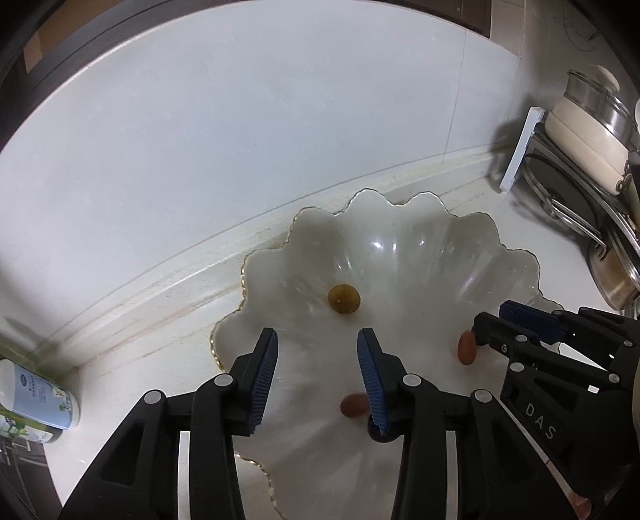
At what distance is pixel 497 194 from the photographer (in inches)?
12.49

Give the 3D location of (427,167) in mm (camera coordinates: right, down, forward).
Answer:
(143, -134, 275)

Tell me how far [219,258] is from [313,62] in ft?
0.616

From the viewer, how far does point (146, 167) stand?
0.130 m

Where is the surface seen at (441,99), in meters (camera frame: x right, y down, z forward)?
(0.138, -0.192, 0.198)

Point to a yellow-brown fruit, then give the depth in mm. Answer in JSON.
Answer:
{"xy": [343, 299], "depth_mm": 204}

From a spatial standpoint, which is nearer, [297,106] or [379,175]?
[297,106]

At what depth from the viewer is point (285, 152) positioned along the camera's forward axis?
0.599 feet

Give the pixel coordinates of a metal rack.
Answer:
[567, 208]

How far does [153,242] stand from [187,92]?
0.413 ft

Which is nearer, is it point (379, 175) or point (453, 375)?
point (453, 375)

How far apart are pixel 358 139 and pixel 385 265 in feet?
0.402

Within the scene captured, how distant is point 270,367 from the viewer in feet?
0.323

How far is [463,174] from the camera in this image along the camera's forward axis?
30.6 centimetres

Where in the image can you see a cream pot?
(584, 132)

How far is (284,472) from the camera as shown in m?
0.113

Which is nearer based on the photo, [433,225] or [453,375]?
[453,375]

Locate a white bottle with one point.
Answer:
(38,400)

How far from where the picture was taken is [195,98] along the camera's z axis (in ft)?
0.375

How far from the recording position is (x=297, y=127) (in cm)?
16.9

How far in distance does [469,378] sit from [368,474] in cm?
11.7

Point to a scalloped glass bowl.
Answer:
[248,272]
